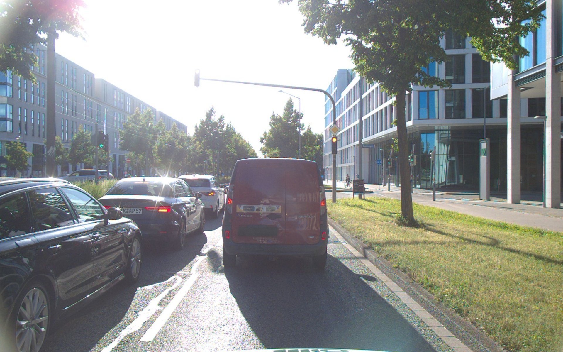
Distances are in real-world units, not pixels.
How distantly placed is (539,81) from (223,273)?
2598cm

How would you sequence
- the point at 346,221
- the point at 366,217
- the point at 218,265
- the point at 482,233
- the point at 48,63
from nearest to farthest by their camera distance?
the point at 218,265 → the point at 482,233 → the point at 346,221 → the point at 366,217 → the point at 48,63

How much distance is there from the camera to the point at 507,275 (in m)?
6.92

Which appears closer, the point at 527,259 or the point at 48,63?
the point at 527,259

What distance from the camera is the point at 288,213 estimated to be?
747 centimetres

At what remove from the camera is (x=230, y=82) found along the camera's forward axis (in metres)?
23.5

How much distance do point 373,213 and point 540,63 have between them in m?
15.7

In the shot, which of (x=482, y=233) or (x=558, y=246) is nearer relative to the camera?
(x=558, y=246)

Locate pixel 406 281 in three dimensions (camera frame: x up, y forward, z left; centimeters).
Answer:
(-144, 661, -168)

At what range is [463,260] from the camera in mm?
7918

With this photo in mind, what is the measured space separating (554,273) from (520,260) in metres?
0.86

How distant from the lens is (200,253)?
30.3ft

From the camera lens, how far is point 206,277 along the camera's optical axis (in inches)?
292

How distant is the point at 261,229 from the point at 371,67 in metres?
8.28

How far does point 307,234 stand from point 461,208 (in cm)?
1896

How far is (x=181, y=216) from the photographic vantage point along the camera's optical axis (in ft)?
30.3

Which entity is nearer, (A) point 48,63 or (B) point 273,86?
(A) point 48,63

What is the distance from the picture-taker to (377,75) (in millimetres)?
14093

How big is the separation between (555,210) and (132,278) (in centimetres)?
2128

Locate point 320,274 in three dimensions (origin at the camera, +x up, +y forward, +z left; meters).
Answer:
(-1.51, 7.44, -0.53)

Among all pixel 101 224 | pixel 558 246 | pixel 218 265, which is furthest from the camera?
pixel 558 246

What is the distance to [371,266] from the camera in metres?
8.24

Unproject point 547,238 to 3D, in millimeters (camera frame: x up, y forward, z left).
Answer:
(-1622, 12410, -6852)
